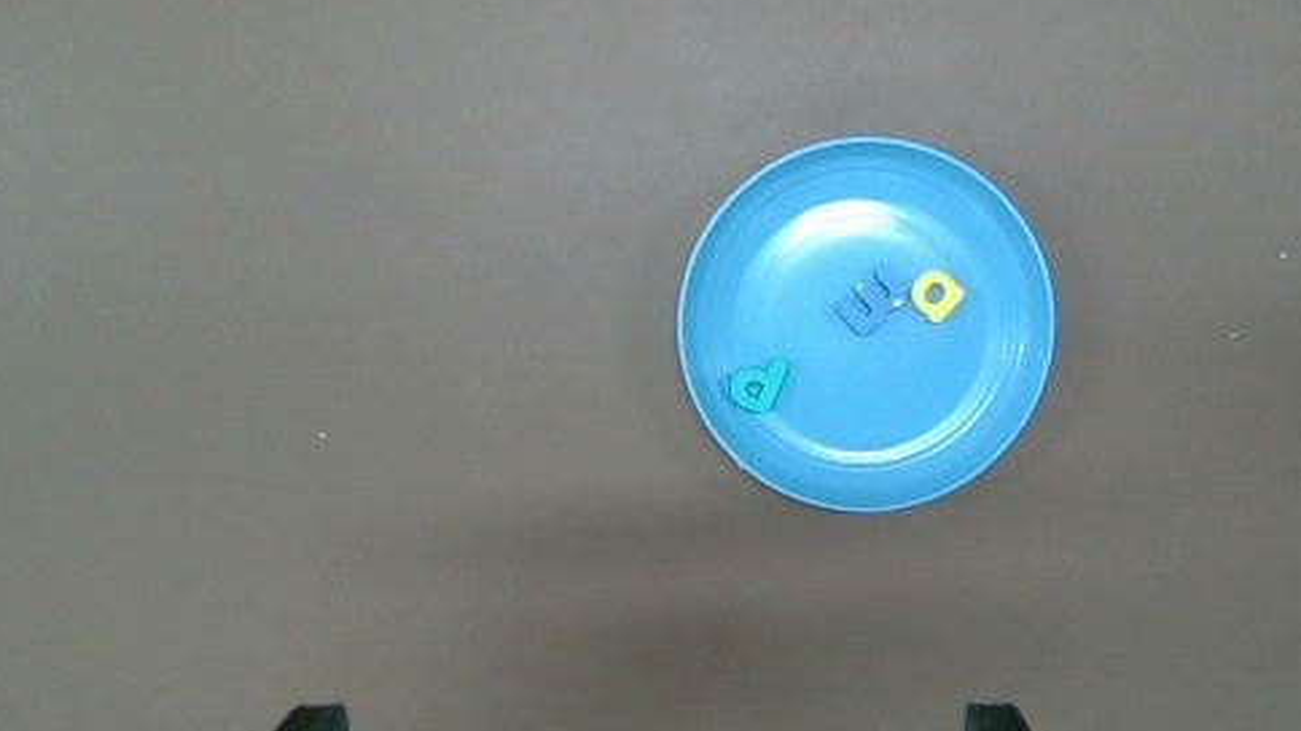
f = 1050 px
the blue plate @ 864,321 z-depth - 22 in
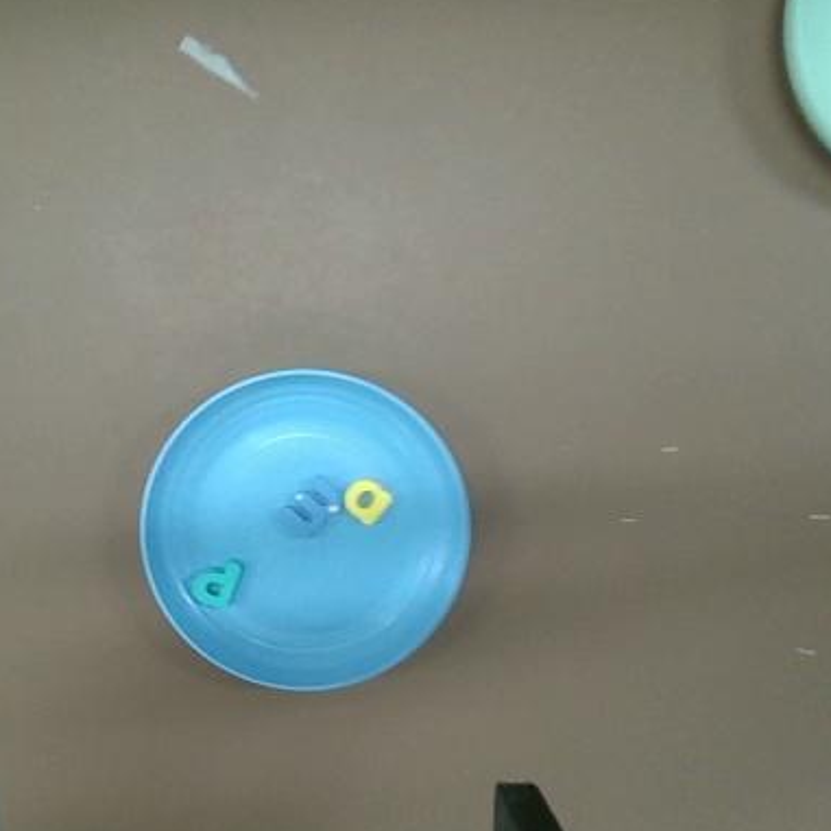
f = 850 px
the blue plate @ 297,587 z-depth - 21 in
